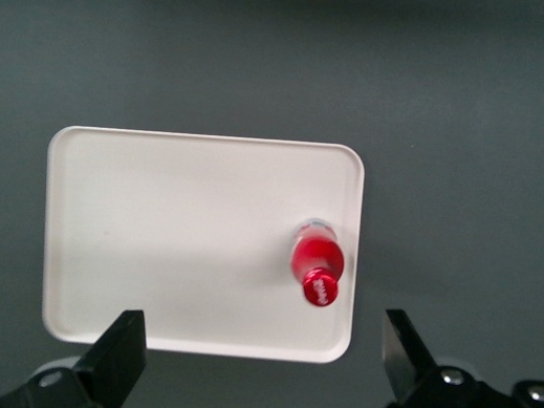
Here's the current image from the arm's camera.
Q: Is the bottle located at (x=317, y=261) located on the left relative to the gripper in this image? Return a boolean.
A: false
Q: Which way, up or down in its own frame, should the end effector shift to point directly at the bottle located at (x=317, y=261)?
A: down
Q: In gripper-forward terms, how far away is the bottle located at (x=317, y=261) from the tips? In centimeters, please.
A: 17.5 centimeters
